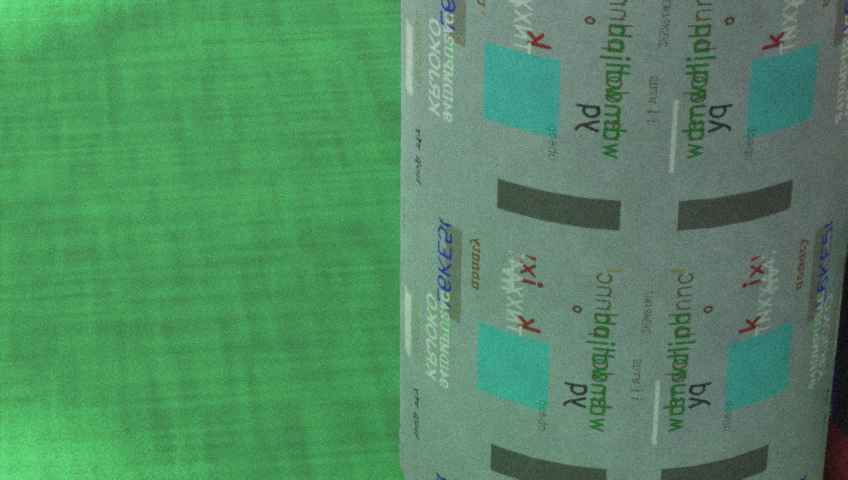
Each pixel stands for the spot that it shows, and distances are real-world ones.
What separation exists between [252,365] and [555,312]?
0.118 metres

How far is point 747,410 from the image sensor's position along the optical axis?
0.437m

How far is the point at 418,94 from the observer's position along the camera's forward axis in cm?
42.9

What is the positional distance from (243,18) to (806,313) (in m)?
0.286

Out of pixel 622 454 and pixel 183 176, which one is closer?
pixel 622 454

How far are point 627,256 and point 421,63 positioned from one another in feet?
0.162

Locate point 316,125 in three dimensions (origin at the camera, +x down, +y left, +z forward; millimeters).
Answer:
(-29, 28, 627)

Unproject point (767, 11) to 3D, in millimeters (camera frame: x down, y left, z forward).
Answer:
(-37, -56, 398)

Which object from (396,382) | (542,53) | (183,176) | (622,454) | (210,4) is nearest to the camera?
(542,53)

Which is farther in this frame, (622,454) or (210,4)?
(210,4)

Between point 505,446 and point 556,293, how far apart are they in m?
0.035

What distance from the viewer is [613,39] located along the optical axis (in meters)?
0.397

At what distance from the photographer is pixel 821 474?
0.473 meters

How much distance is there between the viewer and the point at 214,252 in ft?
1.864

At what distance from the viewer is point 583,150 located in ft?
1.337

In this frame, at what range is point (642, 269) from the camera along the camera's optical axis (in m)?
0.417

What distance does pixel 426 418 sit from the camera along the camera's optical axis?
0.458m

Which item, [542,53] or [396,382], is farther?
[396,382]

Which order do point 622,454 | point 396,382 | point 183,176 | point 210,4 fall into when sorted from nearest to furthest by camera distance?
point 622,454, point 396,382, point 183,176, point 210,4

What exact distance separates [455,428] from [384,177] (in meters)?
0.161

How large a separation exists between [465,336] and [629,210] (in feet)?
0.145

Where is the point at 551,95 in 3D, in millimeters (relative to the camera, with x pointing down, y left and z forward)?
(-24, -21, 405)

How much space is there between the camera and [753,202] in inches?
16.36
